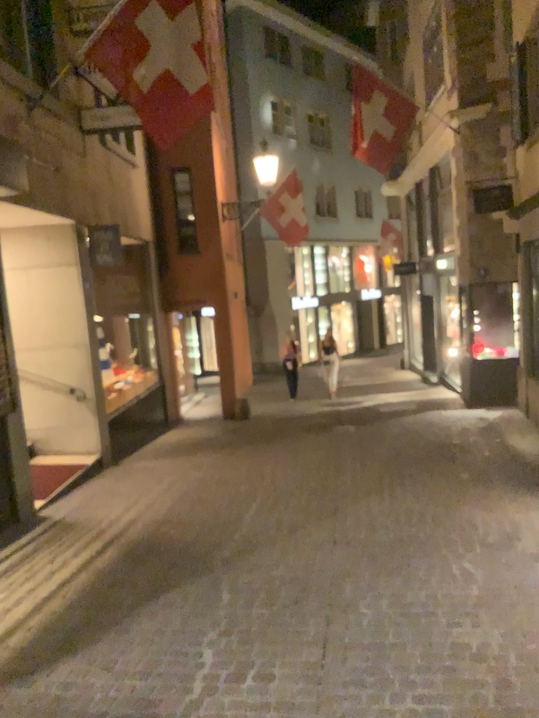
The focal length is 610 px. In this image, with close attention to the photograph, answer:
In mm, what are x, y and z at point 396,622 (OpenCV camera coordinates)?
(667, 1422, 3170)

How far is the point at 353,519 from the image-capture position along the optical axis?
4949 mm

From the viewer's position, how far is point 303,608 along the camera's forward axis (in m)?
3.41

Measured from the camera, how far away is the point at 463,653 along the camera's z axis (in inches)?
112

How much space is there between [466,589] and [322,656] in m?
1.09

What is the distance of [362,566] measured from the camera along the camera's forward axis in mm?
3953

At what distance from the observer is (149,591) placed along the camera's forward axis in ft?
12.4

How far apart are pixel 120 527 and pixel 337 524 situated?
1.76 meters

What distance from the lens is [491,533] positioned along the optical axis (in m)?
4.37

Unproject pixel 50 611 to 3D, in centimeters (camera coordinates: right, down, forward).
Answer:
(-128, 153, 357)

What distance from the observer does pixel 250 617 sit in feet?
11.0

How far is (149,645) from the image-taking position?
10.2 feet

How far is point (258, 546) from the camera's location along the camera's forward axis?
4.47 meters

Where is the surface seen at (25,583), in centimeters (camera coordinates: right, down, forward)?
(-160, 153, 398)
